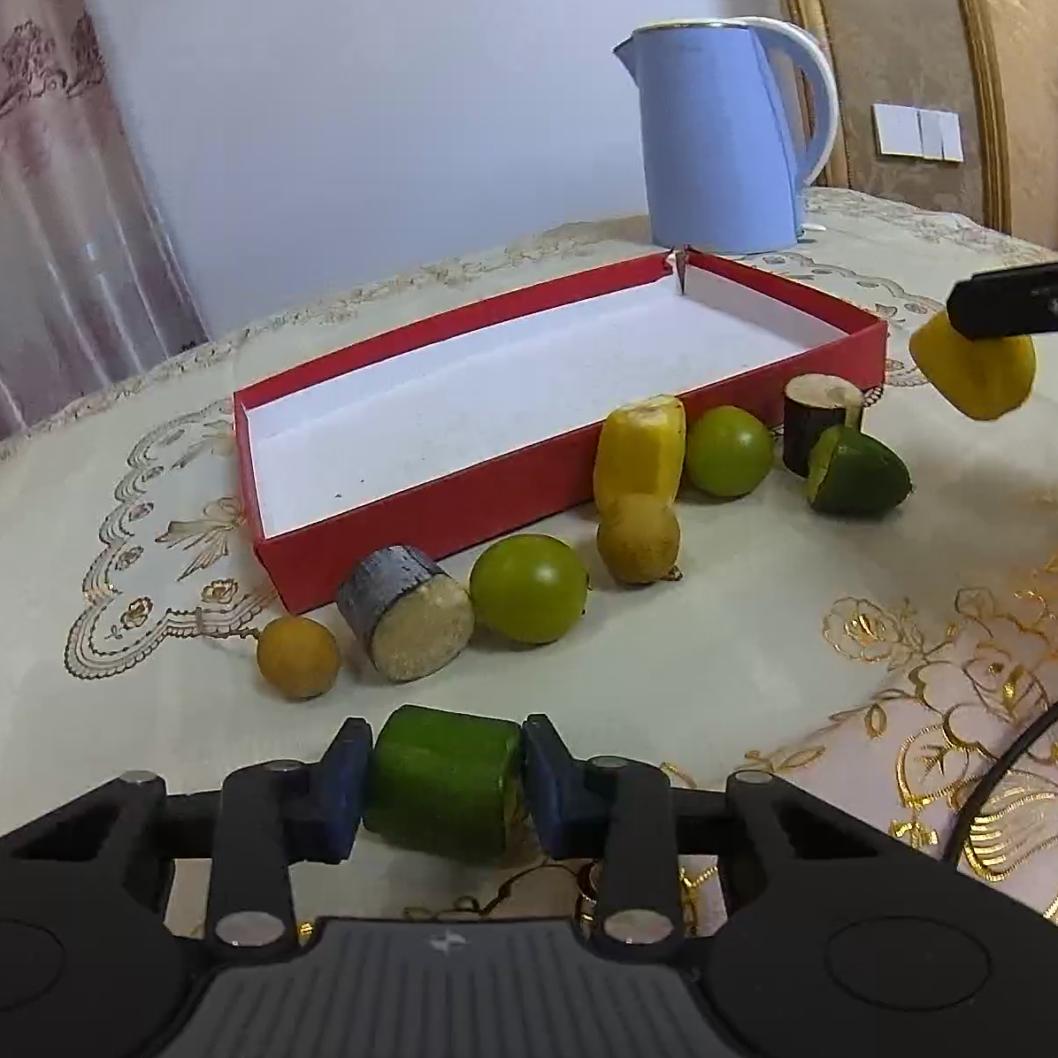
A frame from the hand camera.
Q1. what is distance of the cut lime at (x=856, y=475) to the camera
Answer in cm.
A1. 20.0

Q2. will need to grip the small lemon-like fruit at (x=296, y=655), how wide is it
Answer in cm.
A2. 2.7

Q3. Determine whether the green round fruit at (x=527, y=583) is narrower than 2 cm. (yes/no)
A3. No

